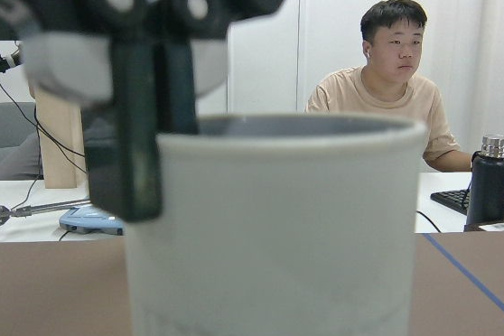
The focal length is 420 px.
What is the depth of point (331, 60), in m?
2.497
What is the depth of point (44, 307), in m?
0.478
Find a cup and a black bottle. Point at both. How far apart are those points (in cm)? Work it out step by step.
Cup: at (274, 264), depth ≈ 11.6 cm
Black bottle: at (492, 165), depth ≈ 80.9 cm
Gap across the image ≈ 47.4 cm
Depth gap = 80.9 - 11.6 = 69.3 cm
Distance = sqrt(gap across the image^2 + depth gap^2) = sqrt(47.4^2 + 69.3^2) = 84.0 cm
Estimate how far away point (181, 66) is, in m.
0.114
